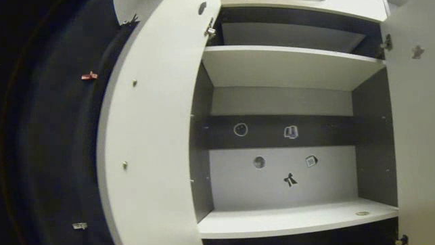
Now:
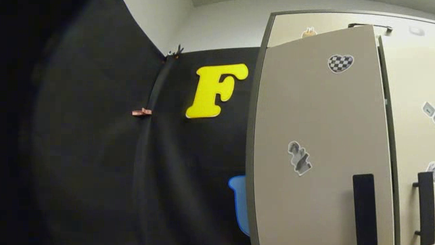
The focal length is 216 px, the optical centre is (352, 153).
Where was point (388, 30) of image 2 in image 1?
out of view
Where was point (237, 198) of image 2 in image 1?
hidden
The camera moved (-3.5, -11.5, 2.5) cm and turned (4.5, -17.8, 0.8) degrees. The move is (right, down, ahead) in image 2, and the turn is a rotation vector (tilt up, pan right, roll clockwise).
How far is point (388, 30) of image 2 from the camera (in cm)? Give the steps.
Match in image 1: out of view, so can't triangulate
Depth ≈ 49.6 cm
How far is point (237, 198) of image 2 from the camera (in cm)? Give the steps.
Match in image 1: hidden, so can't triangulate
Depth ≈ 77.7 cm
